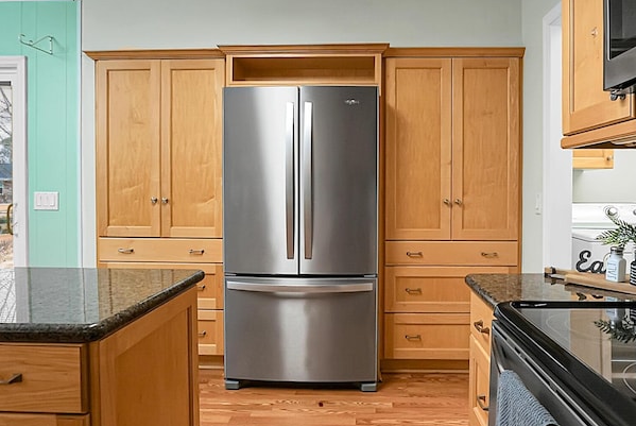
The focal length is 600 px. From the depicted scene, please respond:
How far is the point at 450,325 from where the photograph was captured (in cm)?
371

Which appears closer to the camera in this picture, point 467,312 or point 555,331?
point 555,331

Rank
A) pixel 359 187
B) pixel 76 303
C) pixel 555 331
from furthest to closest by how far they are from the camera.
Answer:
pixel 359 187 > pixel 76 303 > pixel 555 331

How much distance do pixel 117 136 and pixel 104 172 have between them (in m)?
0.24

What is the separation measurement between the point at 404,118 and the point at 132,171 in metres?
1.75

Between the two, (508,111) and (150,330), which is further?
(508,111)

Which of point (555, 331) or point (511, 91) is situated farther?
point (511, 91)

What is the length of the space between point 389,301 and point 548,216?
3.55 ft

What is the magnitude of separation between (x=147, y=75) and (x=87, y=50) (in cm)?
51

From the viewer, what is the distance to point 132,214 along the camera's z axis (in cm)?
380

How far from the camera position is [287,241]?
3.40m

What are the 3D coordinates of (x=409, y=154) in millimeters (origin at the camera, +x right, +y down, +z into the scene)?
(570, -365, 3727)

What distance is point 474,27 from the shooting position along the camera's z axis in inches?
151

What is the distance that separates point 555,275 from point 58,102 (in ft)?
11.0

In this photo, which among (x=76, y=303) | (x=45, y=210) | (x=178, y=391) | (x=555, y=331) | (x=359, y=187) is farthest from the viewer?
(x=45, y=210)

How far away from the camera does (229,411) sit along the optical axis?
10.5 feet

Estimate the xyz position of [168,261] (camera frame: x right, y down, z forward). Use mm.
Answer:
(-943, 308, 3774)

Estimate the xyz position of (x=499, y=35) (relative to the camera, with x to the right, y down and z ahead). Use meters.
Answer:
(1.16, -1.13, 3.80)

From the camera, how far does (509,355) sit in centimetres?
131

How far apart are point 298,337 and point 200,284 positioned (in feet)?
2.46

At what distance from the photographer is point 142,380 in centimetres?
170

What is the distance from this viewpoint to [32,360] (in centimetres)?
139

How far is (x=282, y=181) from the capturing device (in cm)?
340
